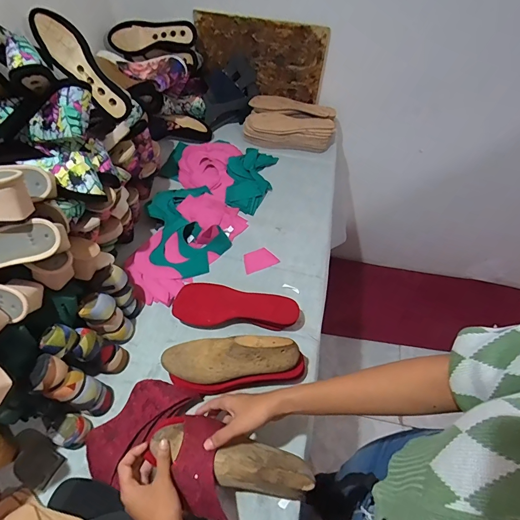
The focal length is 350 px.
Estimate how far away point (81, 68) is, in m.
0.662
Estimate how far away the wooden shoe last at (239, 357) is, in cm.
59.6
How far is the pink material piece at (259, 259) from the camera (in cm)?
80.7
